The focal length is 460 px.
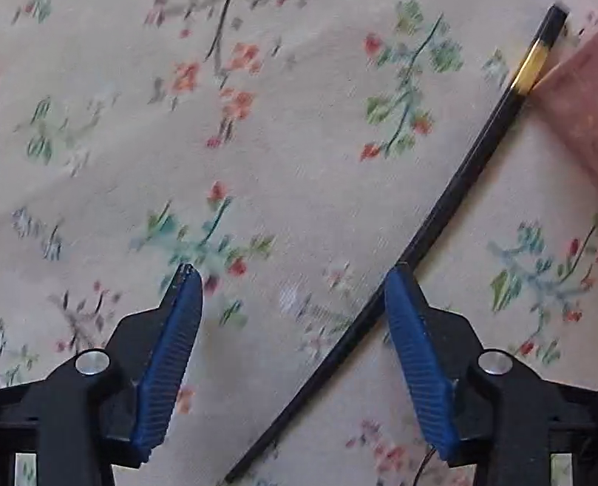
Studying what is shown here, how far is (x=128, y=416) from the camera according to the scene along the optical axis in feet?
0.231

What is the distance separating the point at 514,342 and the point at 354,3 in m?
0.121

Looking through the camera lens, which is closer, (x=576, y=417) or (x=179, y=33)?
(x=576, y=417)

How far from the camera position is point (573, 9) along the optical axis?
12.8cm

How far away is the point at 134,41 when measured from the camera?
0.443ft

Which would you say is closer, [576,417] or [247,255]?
[576,417]

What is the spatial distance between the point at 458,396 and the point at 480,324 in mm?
65

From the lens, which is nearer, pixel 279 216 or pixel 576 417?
pixel 576 417

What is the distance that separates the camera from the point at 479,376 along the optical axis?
7.6cm

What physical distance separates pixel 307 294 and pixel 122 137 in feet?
0.252

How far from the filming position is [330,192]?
0.134 metres

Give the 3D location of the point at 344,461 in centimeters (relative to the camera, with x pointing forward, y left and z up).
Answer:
(13.5, -1.5, -7.1)

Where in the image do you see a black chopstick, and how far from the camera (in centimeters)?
(414,251), 13.2 centimeters

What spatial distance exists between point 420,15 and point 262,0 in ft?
0.172

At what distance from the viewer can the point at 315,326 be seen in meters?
0.135

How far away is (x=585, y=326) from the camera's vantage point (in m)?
0.131

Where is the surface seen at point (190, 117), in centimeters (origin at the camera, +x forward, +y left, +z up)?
(13.6, 3.4, 3.8)

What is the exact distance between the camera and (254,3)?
0.435 feet

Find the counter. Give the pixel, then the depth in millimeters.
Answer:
[118, 95], 137 millimeters
